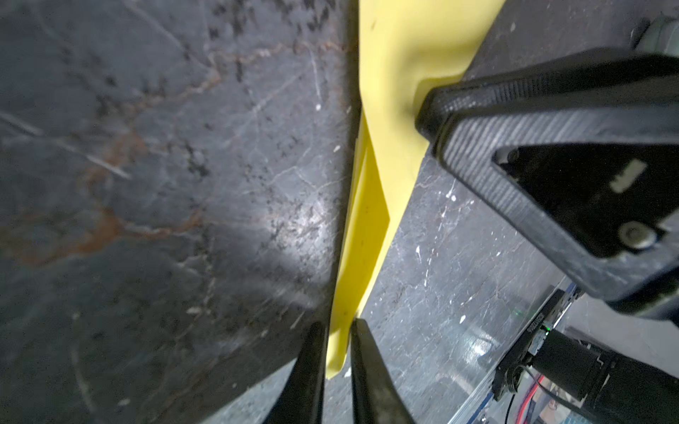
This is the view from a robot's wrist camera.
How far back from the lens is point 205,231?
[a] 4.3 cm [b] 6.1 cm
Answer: b
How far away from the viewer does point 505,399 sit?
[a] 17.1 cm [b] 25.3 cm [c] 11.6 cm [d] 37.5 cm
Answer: d
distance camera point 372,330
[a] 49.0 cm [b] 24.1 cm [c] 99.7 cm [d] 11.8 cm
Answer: d
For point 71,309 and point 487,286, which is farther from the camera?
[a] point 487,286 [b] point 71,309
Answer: a
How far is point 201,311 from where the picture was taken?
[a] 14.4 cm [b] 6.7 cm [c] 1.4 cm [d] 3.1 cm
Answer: b
